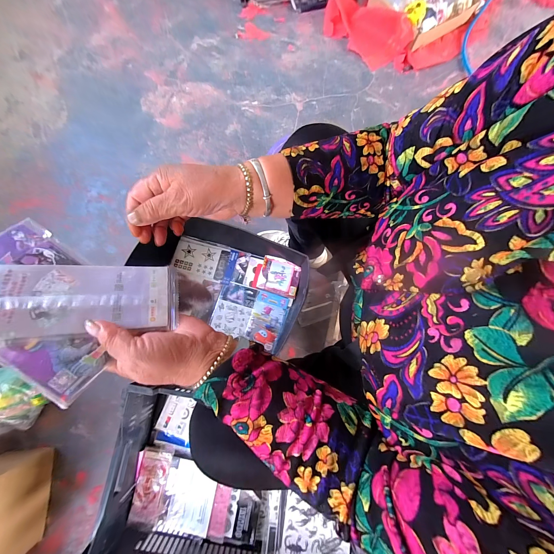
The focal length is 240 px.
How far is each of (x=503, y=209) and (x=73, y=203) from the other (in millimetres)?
1096

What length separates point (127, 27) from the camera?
3.427 ft

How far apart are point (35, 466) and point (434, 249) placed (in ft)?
3.268

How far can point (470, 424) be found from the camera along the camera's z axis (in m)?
0.144

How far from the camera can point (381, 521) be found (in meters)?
0.183

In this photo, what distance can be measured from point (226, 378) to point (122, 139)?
1.113 meters

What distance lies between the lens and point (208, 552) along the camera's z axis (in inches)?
22.60

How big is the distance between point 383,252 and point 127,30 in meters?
1.520

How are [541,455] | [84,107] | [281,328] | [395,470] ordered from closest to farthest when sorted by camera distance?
[541,455]
[395,470]
[281,328]
[84,107]

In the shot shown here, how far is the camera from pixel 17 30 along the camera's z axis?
3.658ft

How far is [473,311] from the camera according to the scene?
16.6 centimetres

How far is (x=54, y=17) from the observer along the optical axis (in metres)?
1.099

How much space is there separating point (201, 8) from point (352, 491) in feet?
5.416

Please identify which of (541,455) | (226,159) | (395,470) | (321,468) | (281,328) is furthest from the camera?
(226,159)

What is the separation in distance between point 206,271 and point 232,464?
1.822 feet

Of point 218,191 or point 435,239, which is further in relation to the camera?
point 218,191

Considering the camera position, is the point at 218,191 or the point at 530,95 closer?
the point at 530,95

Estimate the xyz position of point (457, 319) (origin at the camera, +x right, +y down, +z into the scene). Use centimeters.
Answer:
(13.1, 3.1, 17.3)

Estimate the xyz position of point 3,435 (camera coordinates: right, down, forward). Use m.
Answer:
(-0.772, 0.447, 0.672)

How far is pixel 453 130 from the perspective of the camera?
0.206 meters

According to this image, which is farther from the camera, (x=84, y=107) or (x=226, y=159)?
(x=84, y=107)

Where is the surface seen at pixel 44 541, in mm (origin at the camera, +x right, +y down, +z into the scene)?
(-632, 719, 645)

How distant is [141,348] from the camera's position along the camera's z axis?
0.675ft
